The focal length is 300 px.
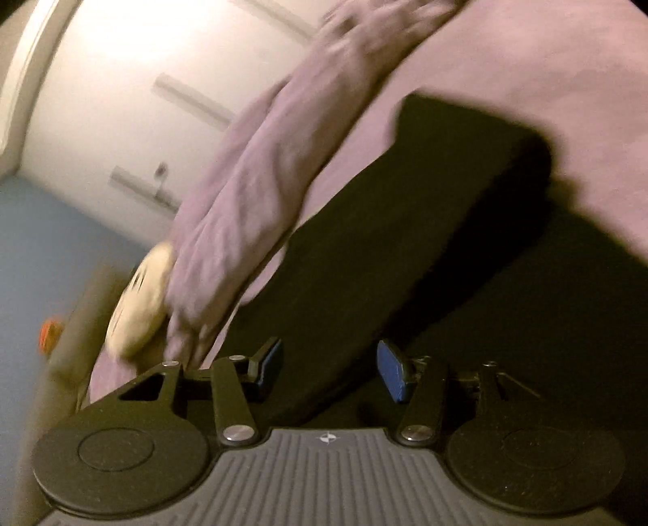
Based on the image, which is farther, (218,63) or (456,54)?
(218,63)

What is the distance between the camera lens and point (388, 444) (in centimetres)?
5.4

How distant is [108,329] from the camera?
2.098ft

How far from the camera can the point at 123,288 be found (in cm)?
160.7

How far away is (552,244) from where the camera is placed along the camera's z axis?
12.6cm

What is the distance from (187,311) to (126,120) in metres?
1.962

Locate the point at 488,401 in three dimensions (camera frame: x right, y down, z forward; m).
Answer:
(0.041, 0.032, 0.066)

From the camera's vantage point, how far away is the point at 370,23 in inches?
15.60

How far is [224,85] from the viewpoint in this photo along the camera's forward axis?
1629mm

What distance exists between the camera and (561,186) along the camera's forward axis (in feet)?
0.463

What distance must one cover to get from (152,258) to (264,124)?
0.431m

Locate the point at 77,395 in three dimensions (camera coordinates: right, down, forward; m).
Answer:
(-1.242, 0.597, 1.058)

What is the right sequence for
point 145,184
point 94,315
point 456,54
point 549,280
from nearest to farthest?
point 549,280, point 456,54, point 94,315, point 145,184

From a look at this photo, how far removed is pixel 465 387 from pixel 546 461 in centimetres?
4.2

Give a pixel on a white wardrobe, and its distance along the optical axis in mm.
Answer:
(134, 80), 1461 mm

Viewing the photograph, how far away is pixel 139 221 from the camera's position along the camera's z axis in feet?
7.153

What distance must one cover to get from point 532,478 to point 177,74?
2.254 m

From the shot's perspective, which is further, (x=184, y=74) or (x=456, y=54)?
(x=184, y=74)
